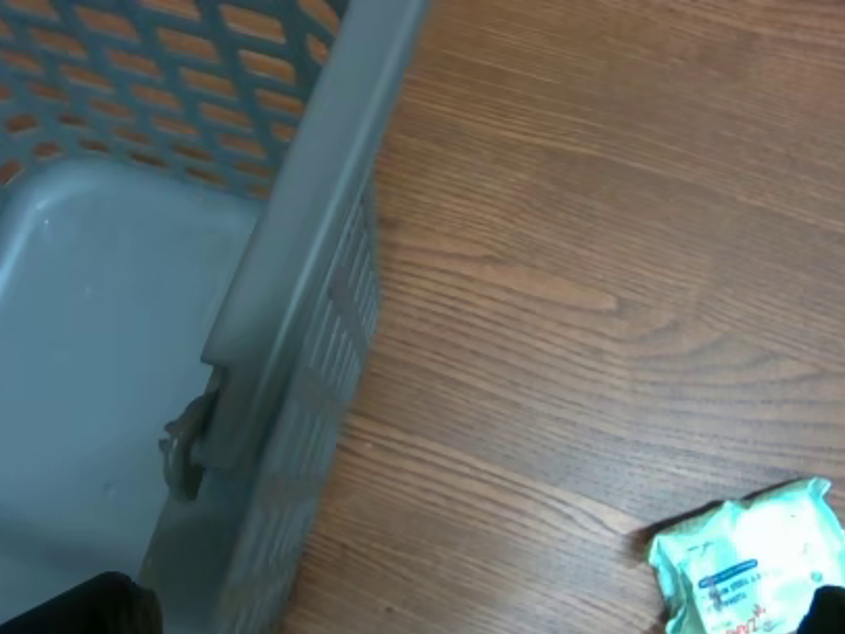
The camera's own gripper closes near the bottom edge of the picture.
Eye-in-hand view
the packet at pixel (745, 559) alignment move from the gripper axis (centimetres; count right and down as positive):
[14.9, 17.8]
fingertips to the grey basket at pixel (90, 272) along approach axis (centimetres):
31.2
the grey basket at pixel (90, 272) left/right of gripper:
left
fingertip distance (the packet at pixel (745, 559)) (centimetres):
31.6
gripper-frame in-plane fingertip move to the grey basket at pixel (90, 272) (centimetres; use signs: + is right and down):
[-22.4, 4.7]
